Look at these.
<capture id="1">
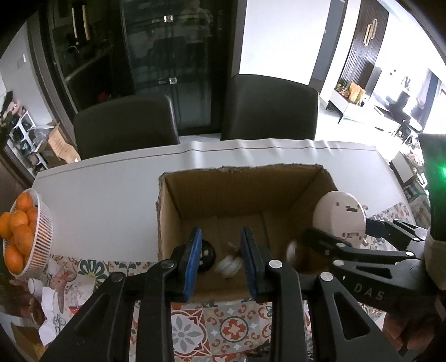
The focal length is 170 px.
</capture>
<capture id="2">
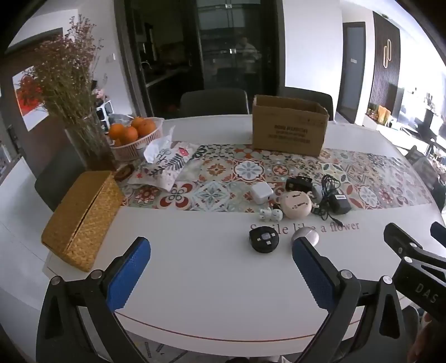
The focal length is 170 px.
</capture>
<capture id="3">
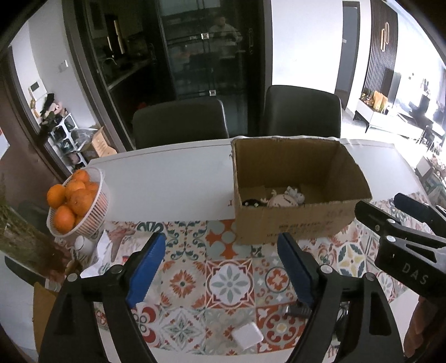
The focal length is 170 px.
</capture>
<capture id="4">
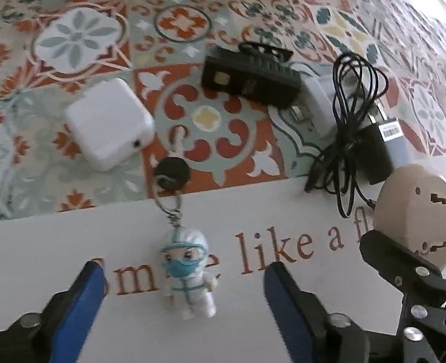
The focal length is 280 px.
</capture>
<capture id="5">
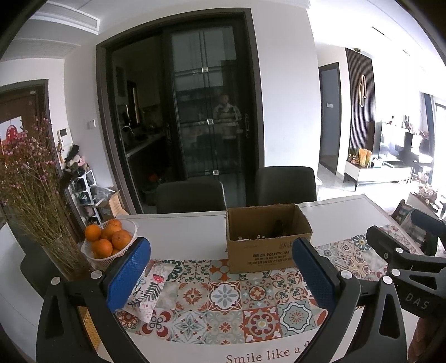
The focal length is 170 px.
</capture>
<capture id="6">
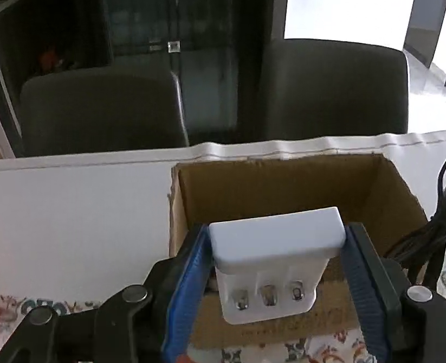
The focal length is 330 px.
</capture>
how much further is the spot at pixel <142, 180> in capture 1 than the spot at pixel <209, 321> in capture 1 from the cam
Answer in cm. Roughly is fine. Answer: 16
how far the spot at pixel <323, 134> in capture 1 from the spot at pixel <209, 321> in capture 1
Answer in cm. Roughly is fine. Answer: 217
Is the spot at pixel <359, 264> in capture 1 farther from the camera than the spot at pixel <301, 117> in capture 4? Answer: no
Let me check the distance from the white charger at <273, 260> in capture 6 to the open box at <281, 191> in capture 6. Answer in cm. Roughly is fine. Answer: 26
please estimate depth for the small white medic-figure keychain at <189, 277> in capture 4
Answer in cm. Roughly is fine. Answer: 14
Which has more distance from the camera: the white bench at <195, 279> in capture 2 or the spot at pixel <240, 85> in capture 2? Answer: spot at pixel <240, 85> in capture 2
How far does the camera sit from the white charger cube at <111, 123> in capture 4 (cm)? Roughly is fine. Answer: 14
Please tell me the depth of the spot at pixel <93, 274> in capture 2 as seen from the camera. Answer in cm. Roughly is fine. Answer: 6
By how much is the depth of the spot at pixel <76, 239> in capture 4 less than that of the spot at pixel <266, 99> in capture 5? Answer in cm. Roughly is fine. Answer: 115
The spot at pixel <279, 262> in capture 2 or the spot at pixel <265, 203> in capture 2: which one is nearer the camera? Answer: spot at pixel <279, 262> in capture 2
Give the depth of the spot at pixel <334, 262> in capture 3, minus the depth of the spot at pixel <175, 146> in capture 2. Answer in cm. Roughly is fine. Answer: -21
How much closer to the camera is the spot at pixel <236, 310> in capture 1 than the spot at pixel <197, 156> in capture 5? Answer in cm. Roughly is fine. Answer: 143
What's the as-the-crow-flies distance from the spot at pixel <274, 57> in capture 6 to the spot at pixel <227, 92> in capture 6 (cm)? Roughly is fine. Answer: 89
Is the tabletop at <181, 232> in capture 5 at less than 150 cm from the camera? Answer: yes
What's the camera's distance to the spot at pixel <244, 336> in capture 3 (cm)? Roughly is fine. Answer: 20
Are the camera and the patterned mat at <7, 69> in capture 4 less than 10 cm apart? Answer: no
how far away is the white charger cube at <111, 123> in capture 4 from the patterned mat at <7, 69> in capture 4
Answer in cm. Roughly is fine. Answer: 13
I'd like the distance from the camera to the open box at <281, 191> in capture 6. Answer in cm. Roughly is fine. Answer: 37
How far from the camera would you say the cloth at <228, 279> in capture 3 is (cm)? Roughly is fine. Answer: 30
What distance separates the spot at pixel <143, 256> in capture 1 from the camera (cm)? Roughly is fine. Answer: 28
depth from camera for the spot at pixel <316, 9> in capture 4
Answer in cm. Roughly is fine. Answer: 26
